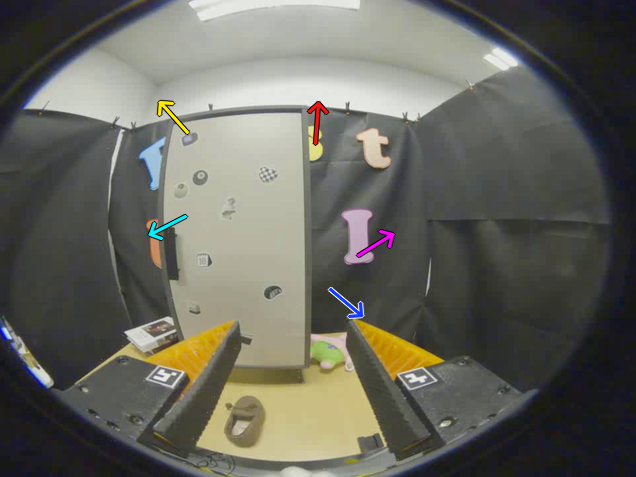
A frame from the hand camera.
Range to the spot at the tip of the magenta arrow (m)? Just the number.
1.100

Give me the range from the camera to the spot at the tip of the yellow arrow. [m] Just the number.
0.956

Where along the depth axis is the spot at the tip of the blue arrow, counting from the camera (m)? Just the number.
1.134

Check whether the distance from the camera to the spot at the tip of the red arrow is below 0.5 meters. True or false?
false

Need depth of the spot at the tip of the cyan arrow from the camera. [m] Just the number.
0.930

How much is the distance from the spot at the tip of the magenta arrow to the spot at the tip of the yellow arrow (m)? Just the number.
2.014

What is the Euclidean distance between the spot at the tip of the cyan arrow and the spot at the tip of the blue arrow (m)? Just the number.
1.321

